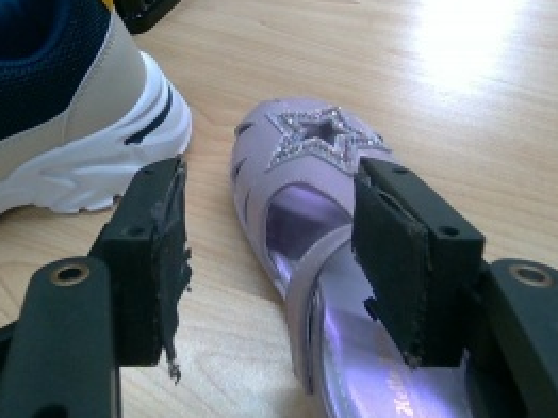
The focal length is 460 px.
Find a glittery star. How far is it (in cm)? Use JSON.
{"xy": [320, 133], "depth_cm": 17.8}
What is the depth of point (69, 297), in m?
0.06
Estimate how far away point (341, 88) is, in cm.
27.3
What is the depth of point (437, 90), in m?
0.27
